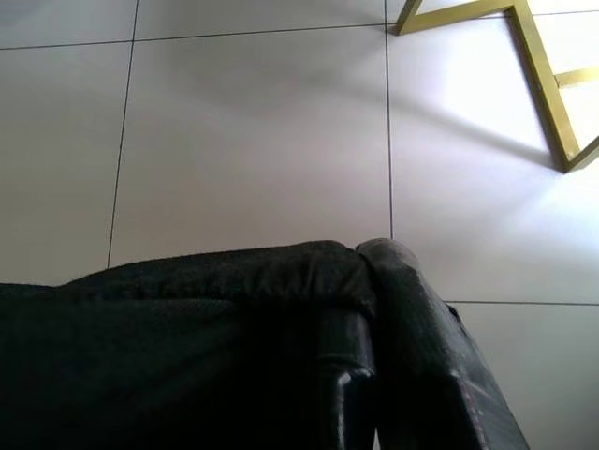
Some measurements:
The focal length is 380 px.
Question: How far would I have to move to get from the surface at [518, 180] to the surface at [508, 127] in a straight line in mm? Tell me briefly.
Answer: approx 105 millimeters

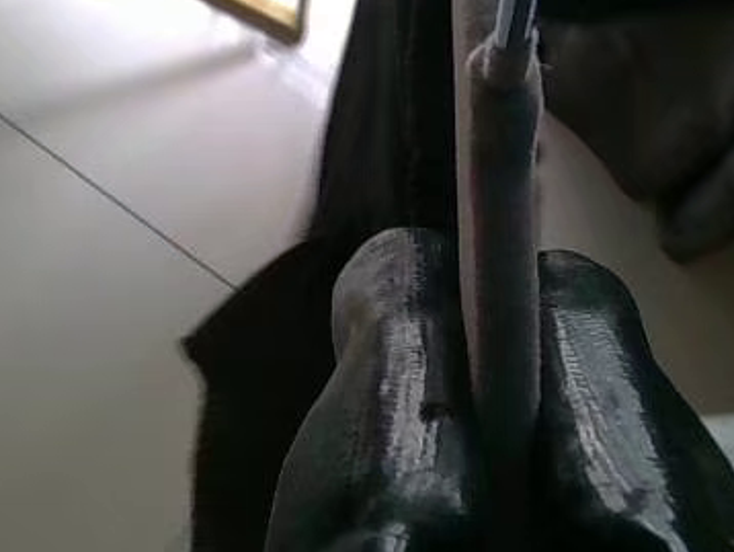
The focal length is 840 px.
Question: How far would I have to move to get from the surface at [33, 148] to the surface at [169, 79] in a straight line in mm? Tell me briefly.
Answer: approx 172 millimeters

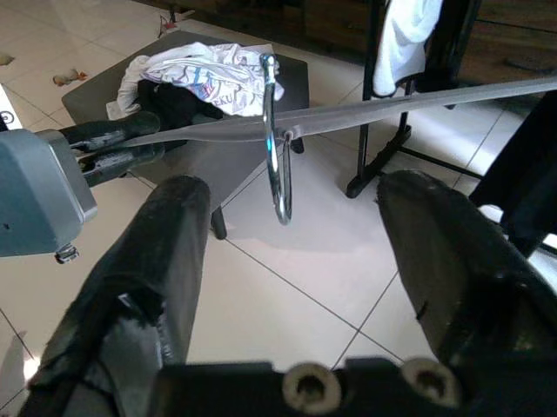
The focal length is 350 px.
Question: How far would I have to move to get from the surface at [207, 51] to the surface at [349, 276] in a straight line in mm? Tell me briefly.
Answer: approx 712 millimeters

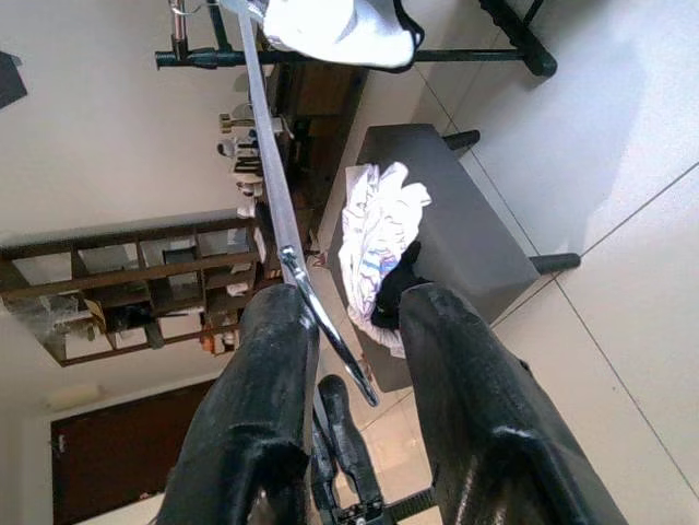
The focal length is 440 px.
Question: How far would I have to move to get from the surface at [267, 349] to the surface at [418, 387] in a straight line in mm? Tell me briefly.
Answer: approx 33 millimeters

